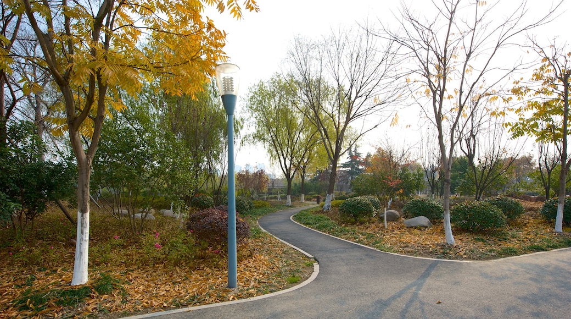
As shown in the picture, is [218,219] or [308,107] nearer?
[218,219]

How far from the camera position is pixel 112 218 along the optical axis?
8883 millimetres

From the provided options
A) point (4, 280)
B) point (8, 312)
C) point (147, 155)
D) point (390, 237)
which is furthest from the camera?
point (390, 237)

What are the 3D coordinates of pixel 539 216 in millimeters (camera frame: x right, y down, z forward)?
(9870, 2225, 10844)

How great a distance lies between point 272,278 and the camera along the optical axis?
16.4 feet

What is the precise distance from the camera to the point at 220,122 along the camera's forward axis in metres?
13.4

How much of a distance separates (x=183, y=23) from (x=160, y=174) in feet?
11.8

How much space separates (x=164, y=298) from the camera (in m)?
4.02

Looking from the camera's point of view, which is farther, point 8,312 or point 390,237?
point 390,237

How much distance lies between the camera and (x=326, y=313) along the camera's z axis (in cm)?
359

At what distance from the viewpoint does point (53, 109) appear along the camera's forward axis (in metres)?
5.50

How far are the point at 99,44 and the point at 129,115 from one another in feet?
10.9

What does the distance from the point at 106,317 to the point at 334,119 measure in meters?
13.3

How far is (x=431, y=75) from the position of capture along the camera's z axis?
7434mm

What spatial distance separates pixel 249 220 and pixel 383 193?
5999 mm

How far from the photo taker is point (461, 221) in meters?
8.25

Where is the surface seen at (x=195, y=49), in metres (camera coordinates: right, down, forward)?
(-1.47, -1.80, 4.59)

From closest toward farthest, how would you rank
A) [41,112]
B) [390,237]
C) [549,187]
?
[390,237]
[41,112]
[549,187]

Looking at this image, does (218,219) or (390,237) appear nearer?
(218,219)

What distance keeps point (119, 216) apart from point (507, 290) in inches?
317

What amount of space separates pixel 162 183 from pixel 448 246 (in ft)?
23.5

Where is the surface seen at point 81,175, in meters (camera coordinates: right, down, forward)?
(-3.11, 0.24, 4.27)

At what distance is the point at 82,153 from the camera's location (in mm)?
4285
